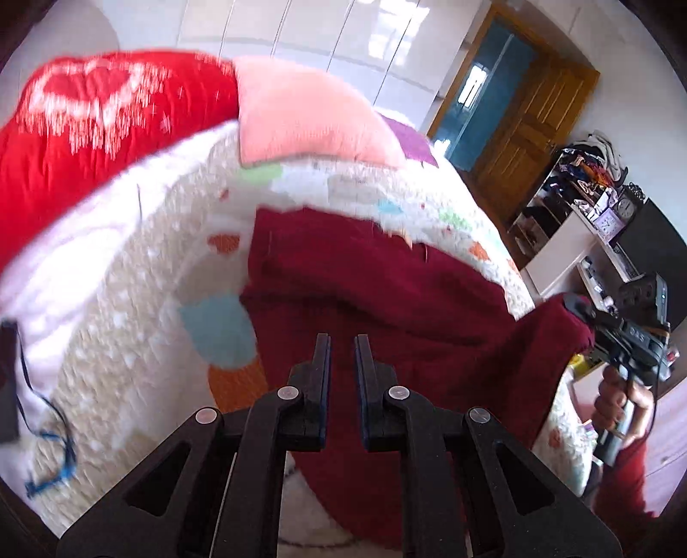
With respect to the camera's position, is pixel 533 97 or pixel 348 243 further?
pixel 533 97

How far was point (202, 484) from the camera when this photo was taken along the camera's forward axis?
4.2 cm

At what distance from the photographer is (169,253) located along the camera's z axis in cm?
27.3

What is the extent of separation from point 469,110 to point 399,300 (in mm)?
3163

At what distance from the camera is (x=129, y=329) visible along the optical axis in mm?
198

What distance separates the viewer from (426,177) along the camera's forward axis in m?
0.674

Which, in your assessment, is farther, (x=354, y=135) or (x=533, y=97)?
(x=533, y=97)

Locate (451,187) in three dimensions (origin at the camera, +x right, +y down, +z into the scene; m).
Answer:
(0.328, -0.277, 0.697)

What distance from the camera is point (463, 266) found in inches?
16.38

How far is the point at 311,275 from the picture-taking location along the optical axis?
0.878 feet

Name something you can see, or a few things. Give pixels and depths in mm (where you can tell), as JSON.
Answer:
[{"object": "patchwork quilt", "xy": [129, 301], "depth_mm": 214}, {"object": "red embroidered pillow", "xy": [86, 142]}, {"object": "wooden door", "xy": [533, 142], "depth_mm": 1843}, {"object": "dark red fleece garment", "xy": [387, 301], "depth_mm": 297}, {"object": "pink pillow", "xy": [309, 120], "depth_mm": 439}]

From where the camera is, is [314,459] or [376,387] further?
[314,459]

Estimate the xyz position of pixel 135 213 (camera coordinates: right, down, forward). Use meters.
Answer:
(-0.299, -0.099, 0.293)

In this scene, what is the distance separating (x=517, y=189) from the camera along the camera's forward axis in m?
2.080

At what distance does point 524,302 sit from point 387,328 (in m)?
0.350

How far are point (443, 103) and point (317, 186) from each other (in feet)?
8.327

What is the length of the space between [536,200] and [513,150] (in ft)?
2.677

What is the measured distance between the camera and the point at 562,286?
127.7 centimetres
